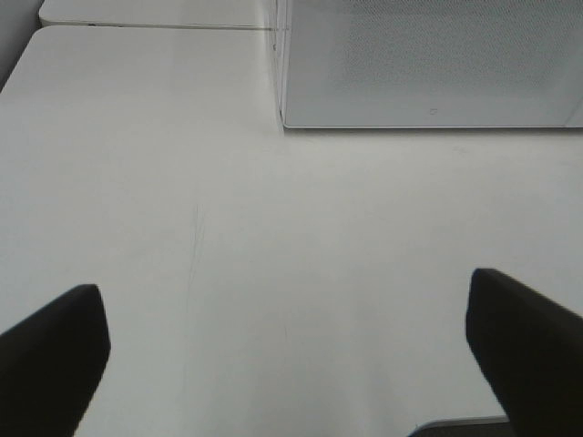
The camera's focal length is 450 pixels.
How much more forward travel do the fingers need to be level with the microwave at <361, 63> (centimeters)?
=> Close to 38.5 cm.
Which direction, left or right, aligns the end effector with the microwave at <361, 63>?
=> Right, as far as I can tell.
